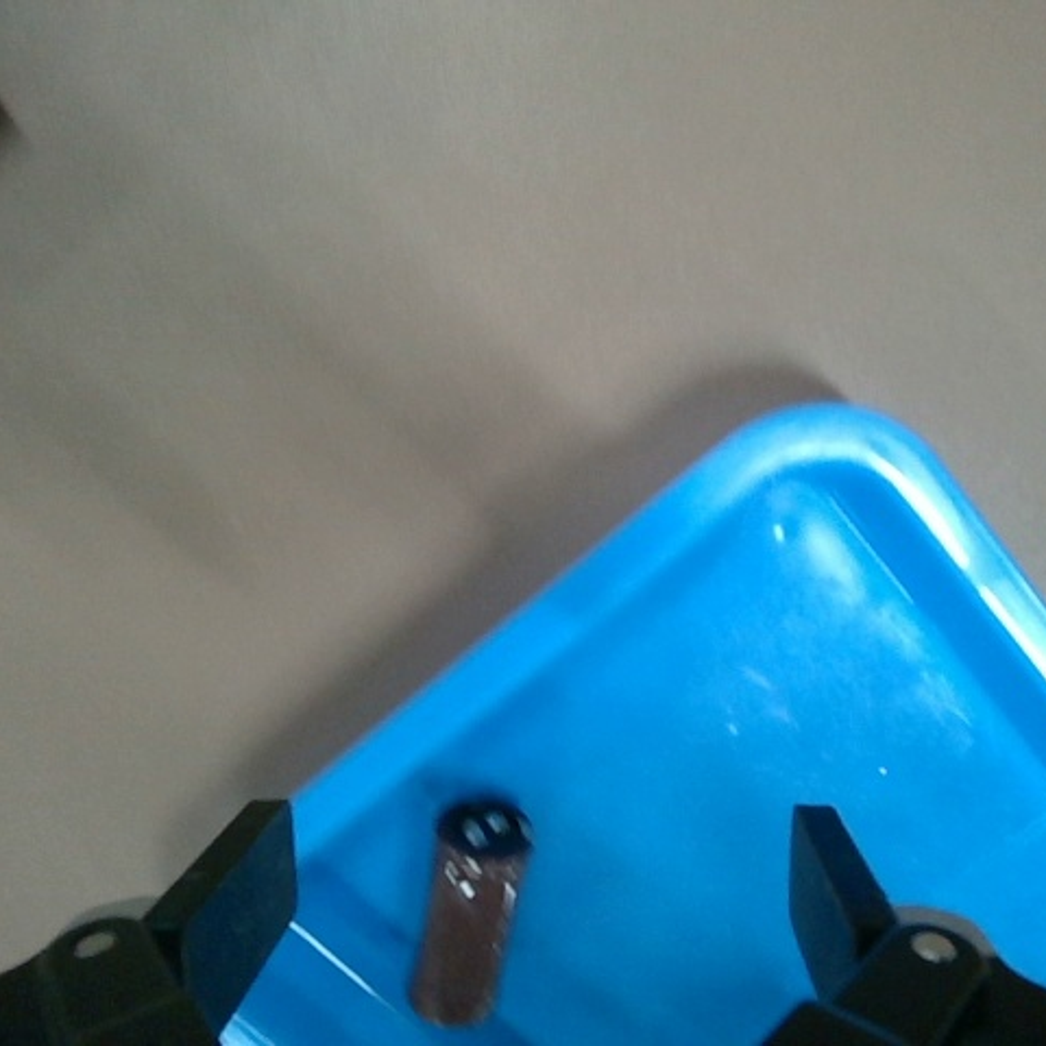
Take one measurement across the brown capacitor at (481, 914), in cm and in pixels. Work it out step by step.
Real span ~ 2.3 cm
Endpoints: (430, 906), (510, 919)
Span in the image = sqrt((510 - 430)**2 + (919 - 906)**2) = 81 px
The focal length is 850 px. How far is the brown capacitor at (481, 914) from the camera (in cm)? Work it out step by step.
Distance from the camera = focal length * real span / span in the image = 850 * 2.3 / 81 = 24.1 cm
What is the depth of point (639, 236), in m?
0.218
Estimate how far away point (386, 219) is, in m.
0.215
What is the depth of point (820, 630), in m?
0.246
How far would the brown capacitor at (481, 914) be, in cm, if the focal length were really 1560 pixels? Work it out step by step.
Distance from the camera = focal length * real span / span in the image = 1560 * 2.3 / 81 = 44.3 cm
